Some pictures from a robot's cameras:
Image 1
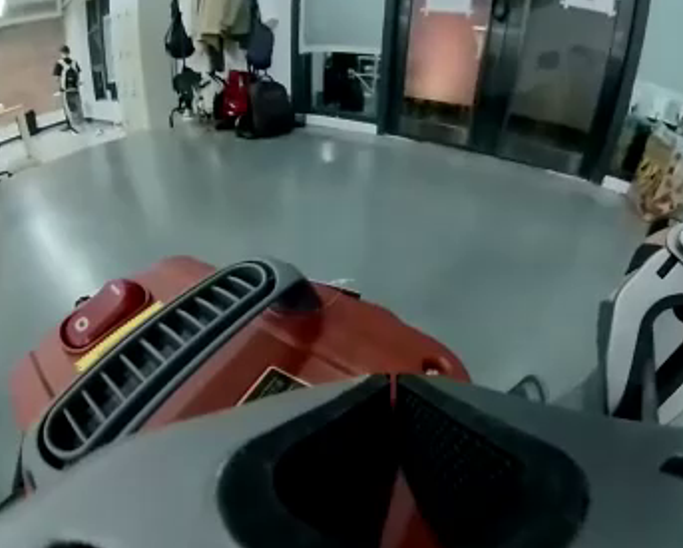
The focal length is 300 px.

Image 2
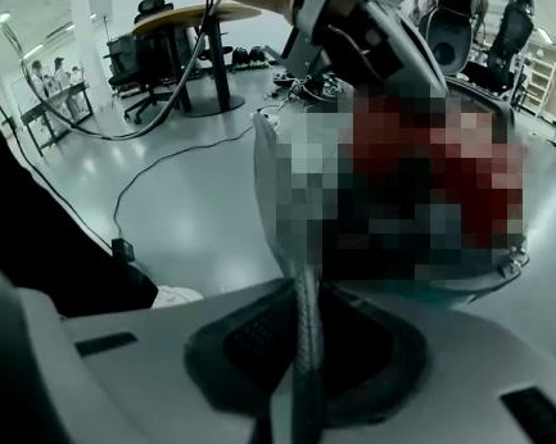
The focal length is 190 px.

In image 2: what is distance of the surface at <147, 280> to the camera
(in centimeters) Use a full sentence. Relative to the camera, the surface at <147, 280> sits at a depth of 43 cm.
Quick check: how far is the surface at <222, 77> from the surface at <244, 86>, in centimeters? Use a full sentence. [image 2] The estimated distance from the surface at <244, 86> to the surface at <222, 77> is 80 cm.
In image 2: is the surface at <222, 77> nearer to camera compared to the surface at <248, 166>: no
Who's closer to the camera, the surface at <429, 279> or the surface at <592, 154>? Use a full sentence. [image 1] The surface at <429, 279> and the surface at <592, 154> differ in depth, and the closer of them is the surface at <429, 279>.
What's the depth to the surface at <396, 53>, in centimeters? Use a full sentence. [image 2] In camera coordinates, the surface at <396, 53> has a depth of 9 cm.
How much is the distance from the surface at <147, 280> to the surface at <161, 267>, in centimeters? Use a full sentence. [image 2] The surface at <161, 267> lies at a distance from the surface at <147, 280> of about 16 cm.
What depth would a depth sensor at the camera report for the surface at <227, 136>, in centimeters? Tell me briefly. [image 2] The scene depth at the surface at <227, 136> is 110 cm.
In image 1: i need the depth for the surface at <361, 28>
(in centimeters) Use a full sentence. The surface at <361, 28> has a depth from the camera of 194 cm.
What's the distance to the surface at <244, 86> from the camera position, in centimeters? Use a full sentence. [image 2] Relative to the camera, the surface at <244, 86> sits at a depth of 194 cm.
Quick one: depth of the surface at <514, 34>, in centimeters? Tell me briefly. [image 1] The surface at <514, 34> sits 140 cm from the camera.
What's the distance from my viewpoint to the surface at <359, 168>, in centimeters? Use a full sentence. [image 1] The distance between the lens and the surface at <359, 168> is 165 cm.
